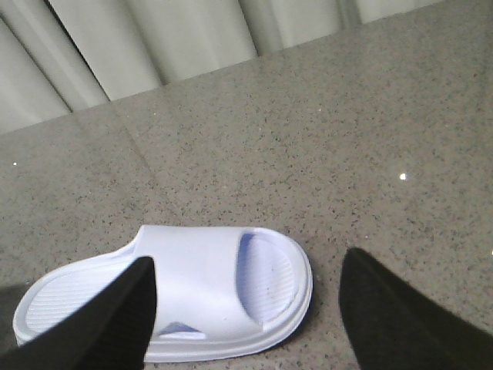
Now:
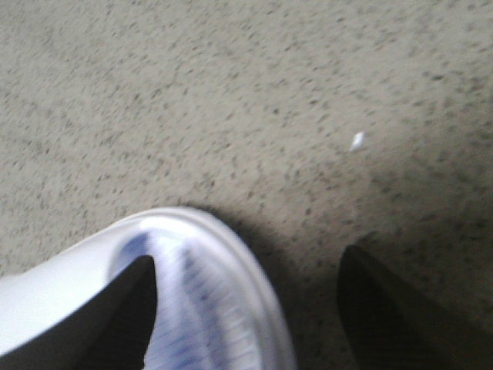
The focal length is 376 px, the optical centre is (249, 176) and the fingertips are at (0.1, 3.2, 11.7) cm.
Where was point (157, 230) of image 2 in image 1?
[261, 234]
